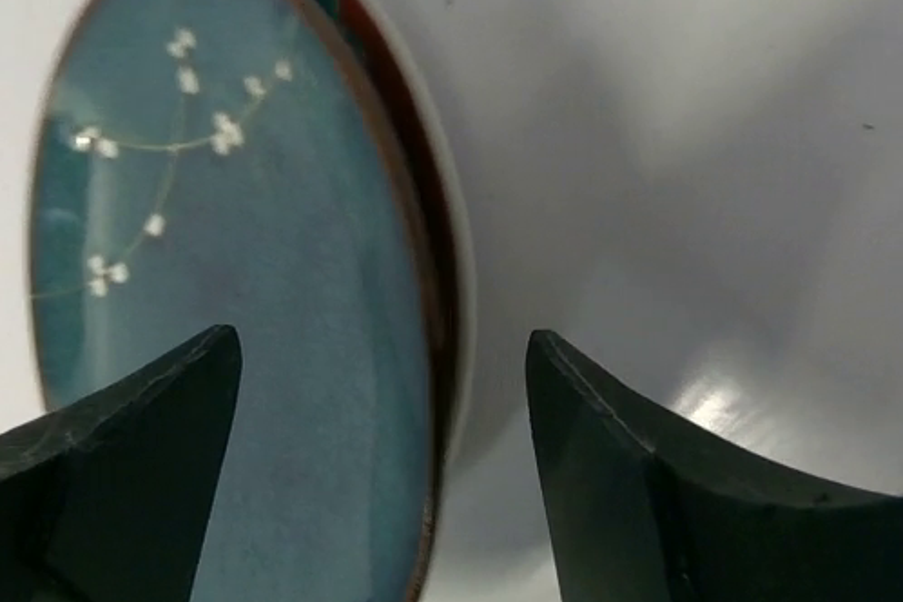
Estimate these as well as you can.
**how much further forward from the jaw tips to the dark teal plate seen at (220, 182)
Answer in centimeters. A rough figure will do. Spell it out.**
six centimetres

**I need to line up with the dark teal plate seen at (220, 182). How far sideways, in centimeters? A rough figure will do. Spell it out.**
five centimetres left

